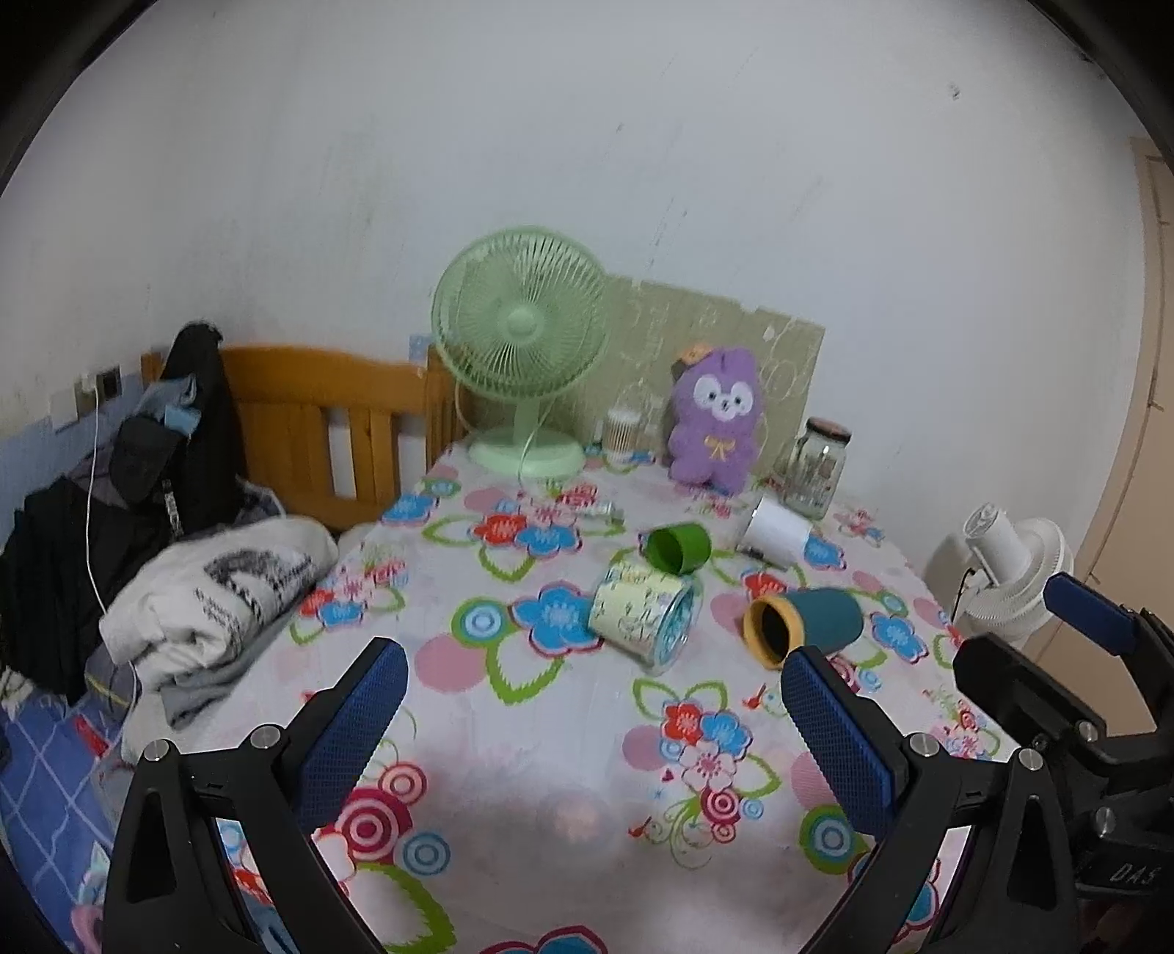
Is the jar closer to the image's left edge than to its right edge?
1. no
2. yes
Answer:
1
If some code reports x(the toy) < x(the fan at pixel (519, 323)) for this photo, which way across the image, left or right, does its x-axis run?
1. right
2. left
Answer:
2
Would pushing the fan to the left, as seen from the camera, move it toward the jar?
1. yes
2. no
Answer:
2
